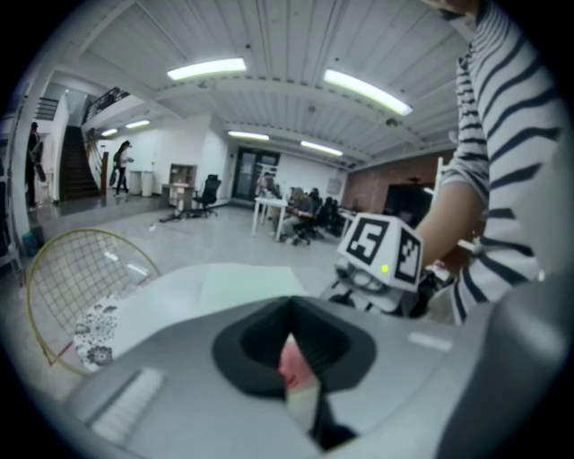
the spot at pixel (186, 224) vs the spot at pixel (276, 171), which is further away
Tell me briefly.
The spot at pixel (276, 171) is further.
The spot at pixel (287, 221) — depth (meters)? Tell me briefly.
I'd estimate 2.53 meters.
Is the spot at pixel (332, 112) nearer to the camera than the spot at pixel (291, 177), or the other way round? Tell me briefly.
The spot at pixel (332, 112) is nearer the lens.
